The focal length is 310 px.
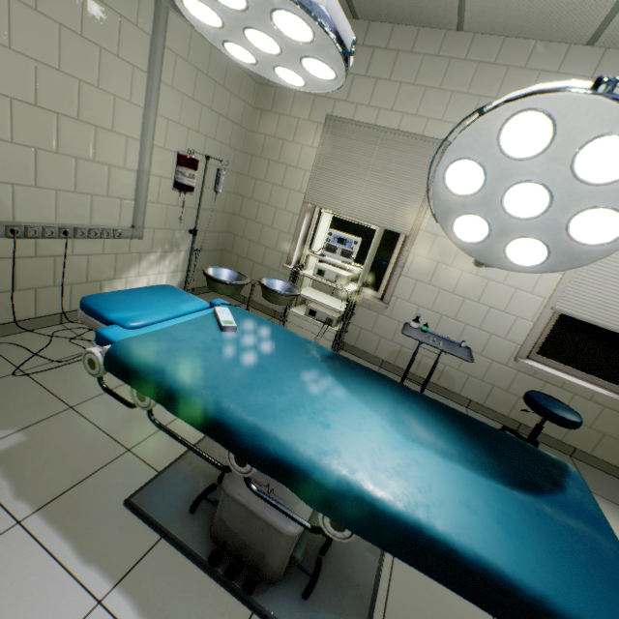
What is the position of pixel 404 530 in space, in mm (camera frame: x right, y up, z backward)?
(249, -577, -808)

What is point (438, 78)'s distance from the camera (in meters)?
2.91

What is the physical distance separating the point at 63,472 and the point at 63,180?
1.97m

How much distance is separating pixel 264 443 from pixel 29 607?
107 cm

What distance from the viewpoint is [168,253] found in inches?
134

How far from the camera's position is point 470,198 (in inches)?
43.2

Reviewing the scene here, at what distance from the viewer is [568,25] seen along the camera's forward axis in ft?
7.60

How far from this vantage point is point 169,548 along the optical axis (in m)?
1.36

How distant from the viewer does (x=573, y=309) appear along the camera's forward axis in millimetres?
2814

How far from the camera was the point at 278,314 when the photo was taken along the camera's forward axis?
4.08m

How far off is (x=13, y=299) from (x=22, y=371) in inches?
21.8

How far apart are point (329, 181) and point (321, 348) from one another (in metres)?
2.48

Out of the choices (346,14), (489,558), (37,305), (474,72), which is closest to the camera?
(489,558)

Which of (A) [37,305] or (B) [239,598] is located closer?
(B) [239,598]

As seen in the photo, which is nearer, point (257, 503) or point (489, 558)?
point (489, 558)

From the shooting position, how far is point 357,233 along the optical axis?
361cm

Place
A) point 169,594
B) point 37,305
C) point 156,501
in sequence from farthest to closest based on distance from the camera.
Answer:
point 37,305 → point 156,501 → point 169,594

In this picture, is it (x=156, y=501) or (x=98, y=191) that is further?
(x=98, y=191)

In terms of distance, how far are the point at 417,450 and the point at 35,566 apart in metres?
1.51

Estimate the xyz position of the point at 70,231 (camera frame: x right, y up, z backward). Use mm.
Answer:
(-1835, 597, -2373)

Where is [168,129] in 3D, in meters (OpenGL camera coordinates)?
(-1.28, 1.65, -2.82)

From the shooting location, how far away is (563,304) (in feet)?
9.30

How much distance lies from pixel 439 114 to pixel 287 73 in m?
2.39
